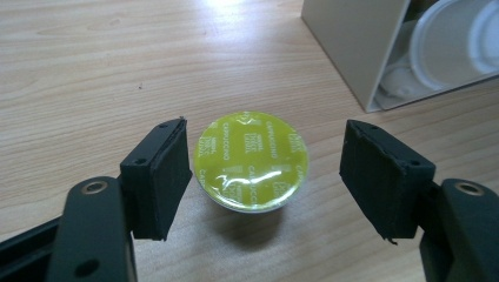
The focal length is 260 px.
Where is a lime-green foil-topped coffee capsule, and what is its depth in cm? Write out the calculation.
Pixel: (252, 160)
Edges: (212, 199), (288, 123)
Span in pixels = sqrt((288 - 212)^2 + (199 - 123)^2) = 107 px
Actual span: about 5.2 cm
Depth = focal length * actual span / span in pixels = 260 * 5.2 / 107 = 12.6 cm
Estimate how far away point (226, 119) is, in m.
0.128
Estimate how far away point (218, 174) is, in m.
0.113
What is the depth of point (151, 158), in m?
0.072
